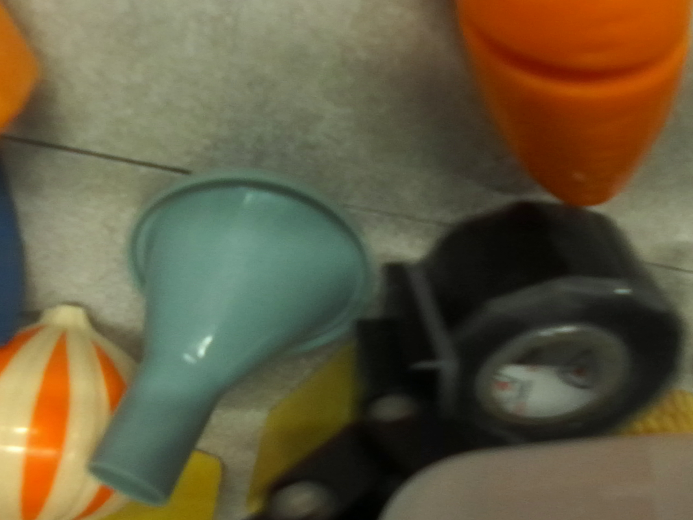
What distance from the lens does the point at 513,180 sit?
151mm

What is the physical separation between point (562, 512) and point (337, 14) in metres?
0.091

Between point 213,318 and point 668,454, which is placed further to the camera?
point 213,318

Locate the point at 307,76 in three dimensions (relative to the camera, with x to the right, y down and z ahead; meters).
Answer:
(-0.007, -0.034, 0.133)

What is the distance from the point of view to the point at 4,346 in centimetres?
14.1

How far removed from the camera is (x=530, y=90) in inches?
4.21

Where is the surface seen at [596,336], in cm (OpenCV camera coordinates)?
(4.6, 1.4, 13.1)

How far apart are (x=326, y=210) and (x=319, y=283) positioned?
0.015 meters

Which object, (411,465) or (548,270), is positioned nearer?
(411,465)

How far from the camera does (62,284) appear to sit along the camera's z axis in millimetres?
160

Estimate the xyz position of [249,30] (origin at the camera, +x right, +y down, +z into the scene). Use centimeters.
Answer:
(-1.7, -4.1, 12.6)

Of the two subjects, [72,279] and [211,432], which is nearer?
[72,279]

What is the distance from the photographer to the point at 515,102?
0.112 meters

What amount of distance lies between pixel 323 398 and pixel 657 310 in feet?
0.257

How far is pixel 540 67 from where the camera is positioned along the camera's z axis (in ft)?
0.344

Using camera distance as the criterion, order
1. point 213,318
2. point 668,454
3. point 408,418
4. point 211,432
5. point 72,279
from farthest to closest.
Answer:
point 211,432
point 72,279
point 213,318
point 408,418
point 668,454

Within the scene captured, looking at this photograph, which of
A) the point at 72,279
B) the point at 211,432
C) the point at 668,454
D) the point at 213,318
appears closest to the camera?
the point at 668,454

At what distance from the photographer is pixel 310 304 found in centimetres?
14.4

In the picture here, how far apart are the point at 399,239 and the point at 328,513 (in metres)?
0.075

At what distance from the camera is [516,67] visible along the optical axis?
0.106 m

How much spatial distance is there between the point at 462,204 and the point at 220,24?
2.49 inches

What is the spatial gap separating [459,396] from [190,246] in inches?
2.38

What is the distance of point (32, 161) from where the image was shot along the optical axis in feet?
0.456
